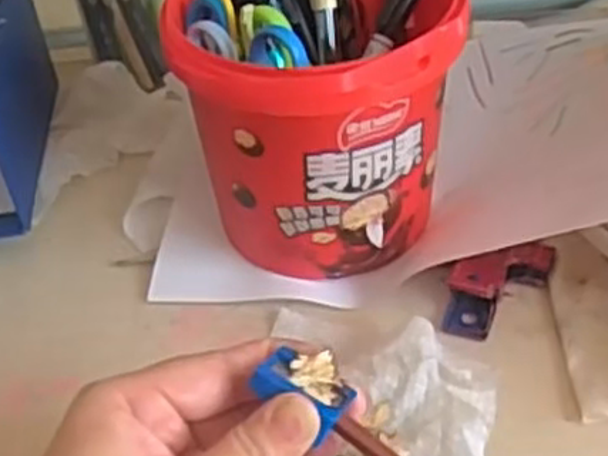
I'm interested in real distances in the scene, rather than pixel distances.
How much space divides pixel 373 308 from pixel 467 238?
5.6 centimetres

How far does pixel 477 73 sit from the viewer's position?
1.817 feet

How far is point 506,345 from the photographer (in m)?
0.43

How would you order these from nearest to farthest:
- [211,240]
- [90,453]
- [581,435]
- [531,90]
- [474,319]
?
[90,453] → [581,435] → [474,319] → [211,240] → [531,90]

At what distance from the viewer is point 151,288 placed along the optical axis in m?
0.47

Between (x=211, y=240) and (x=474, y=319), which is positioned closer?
(x=474, y=319)

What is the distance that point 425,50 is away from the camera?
0.38 meters

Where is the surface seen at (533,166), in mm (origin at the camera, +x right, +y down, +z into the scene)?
(116, -31, 477)

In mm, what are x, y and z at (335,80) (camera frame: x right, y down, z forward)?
(12, -56, 360)

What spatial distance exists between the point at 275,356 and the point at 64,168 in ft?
0.81

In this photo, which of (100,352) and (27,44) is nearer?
(100,352)

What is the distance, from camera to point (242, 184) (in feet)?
1.40

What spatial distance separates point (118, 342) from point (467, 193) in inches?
7.39

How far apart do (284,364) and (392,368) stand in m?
0.09

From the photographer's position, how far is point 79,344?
17.96 inches

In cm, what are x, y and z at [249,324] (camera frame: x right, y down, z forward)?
(-2.5, 4.5, 44.8)

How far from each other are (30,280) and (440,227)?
0.21m

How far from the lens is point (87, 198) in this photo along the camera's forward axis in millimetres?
509

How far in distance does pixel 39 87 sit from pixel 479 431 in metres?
0.33

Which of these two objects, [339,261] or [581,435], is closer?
[581,435]

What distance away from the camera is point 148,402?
12.42 inches

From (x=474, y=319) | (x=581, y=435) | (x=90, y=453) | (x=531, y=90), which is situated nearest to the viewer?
(x=90, y=453)

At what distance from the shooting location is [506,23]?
1.880 ft
